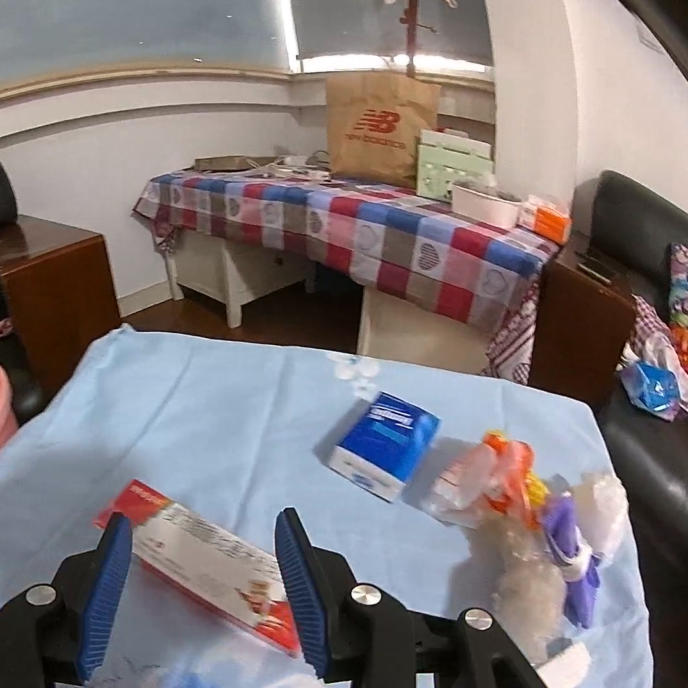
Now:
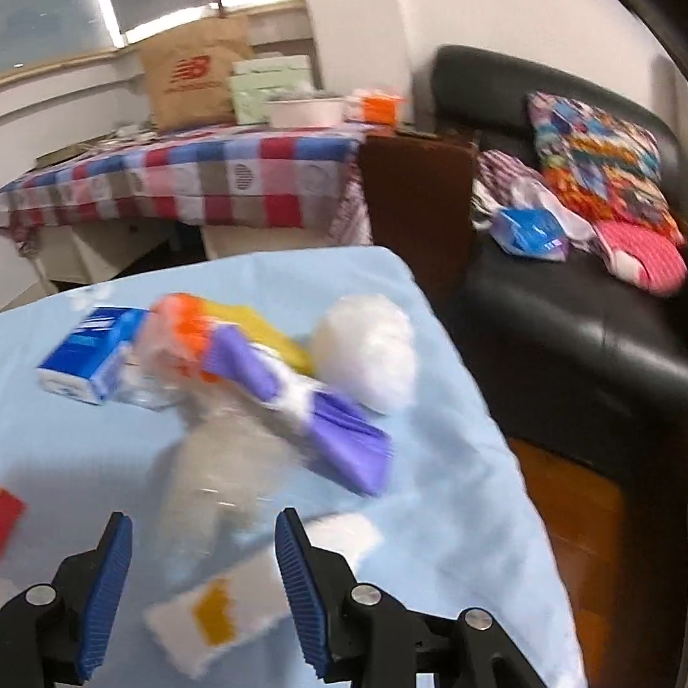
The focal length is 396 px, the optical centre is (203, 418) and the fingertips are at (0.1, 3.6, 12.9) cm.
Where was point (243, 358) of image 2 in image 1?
[569, 523]
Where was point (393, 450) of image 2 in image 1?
[593, 595]
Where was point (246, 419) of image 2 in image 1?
[556, 568]
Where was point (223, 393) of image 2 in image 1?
[534, 538]
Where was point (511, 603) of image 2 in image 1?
out of view
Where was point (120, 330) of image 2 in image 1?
[421, 434]
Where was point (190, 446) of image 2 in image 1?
[528, 586]
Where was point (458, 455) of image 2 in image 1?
[627, 606]
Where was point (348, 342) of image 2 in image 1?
[604, 515]
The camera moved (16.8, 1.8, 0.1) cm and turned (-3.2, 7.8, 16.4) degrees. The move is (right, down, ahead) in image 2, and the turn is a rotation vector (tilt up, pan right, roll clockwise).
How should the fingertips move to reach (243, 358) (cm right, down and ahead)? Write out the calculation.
Same point in image 1: (569, 523)
Lens distortion: too large to triangulate
Depth by eye ≈ 16.4 cm
Right of the camera = (x - centre x) × depth / focal length = (243 - 203) × 16.4 / 396 = 1.7 cm
Down from the camera = (y - centre y) × depth / focal length = (358 - 418) × 16.4 / 396 = -2.5 cm
Offset = (right, down, depth) - fingertips = (1.7, -2.5, 16.4) - (0.1, 3.6, 12.9) = (1.6, -6.1, 3.5) cm
Would the fingertips close on that exact spot? no
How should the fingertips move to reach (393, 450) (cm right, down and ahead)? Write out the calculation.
Same point in image 1: (593, 595)
Lens distortion: too large to triangulate
Depth by eye ≈ 18.2 cm
Right of the camera ≈ 9.5 cm
Down from the camera ≈ 1.6 cm
Offset = (right, down, depth) - fingertips = (9.5, 1.6, 18.2) - (0.1, 3.6, 12.9) = (9.4, -2.0, 5.3) cm
Would the fingertips close on that exact spot? no
